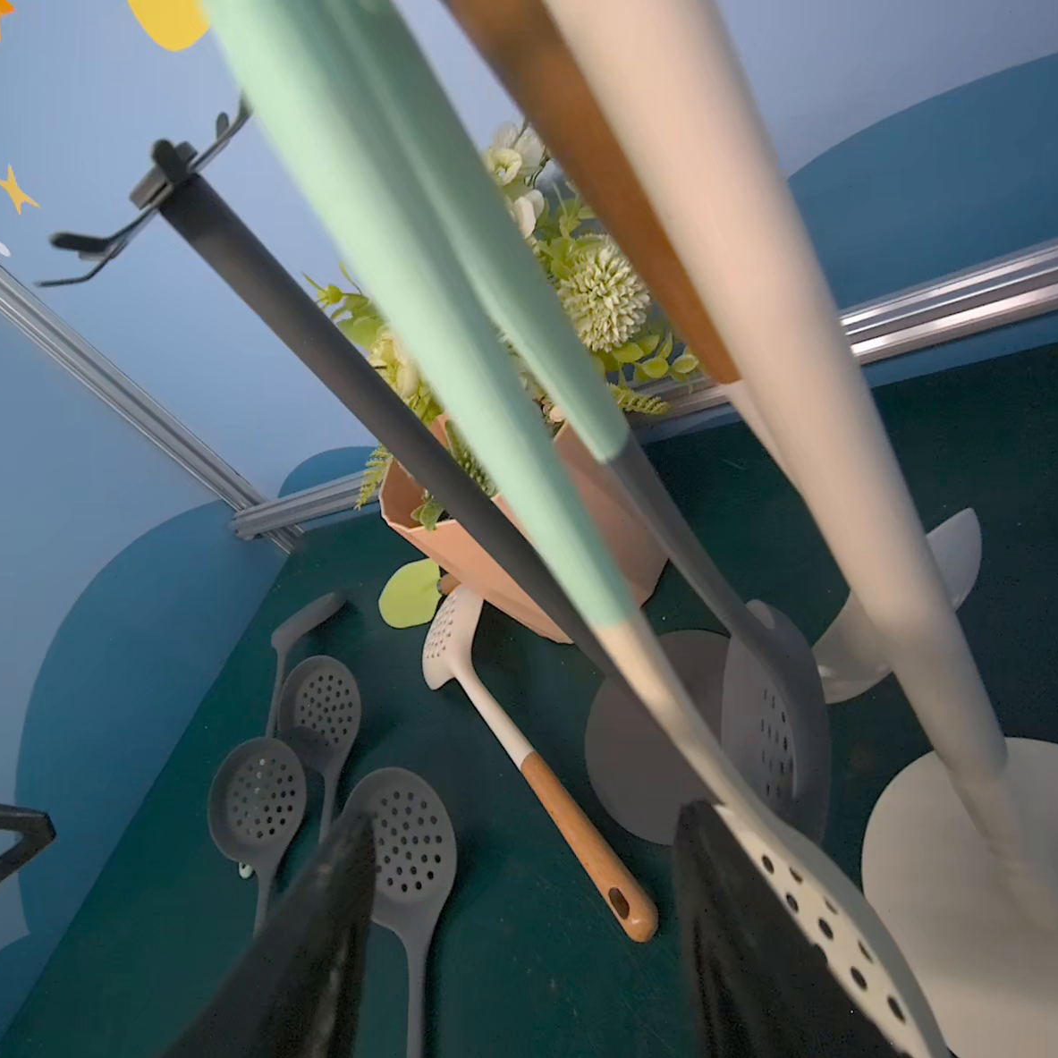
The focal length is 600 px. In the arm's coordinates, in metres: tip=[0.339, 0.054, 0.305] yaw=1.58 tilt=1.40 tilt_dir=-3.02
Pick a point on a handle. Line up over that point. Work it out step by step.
Handle: pixel (625, 896)
Where the gripper would land: below the picture
Gap right in the picture: about -0.100 m
Gap up in the picture: about 0.100 m
Picture right, in the arm's axes = (cos(yaw), sin(yaw)) = (cos(1.58), sin(1.58)) = (-0.009, 1.000)
Picture up, in the arm's axes = (-sin(yaw), cos(yaw)) = (-1.000, -0.009)
Move = gap right * picture right + gap up * picture up = -0.100 * (-0.009, 1.000) + 0.100 * (-1.000, -0.009) = (-0.099, -0.101) m
Goal = tip + move = (0.339, 0.054) + (-0.099, -0.101) = (0.240, -0.047) m
Distance to move = sqrt((-0.099)^2 + (-0.101)^2) = 0.141 m
Already lined up (within 0.02 m)? 0.141 >= 0.02, so no
